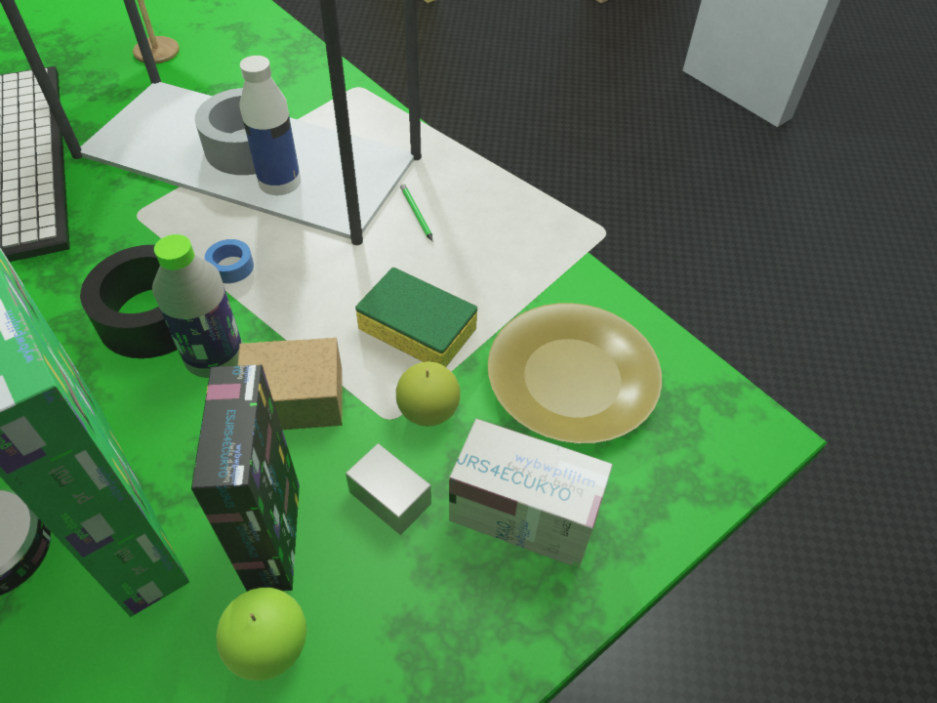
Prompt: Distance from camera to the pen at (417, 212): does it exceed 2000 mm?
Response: no

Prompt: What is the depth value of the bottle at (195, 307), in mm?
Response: 682 mm

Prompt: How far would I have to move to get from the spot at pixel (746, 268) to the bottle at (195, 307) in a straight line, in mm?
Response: 1363 mm

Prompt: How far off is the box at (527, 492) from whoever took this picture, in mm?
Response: 606 mm

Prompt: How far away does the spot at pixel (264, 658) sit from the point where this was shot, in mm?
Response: 551 mm

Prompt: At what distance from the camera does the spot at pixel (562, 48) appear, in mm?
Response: 2262 mm

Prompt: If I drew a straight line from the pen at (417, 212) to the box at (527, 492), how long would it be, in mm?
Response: 415 mm

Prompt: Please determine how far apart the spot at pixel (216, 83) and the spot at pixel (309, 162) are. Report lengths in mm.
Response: 230 mm

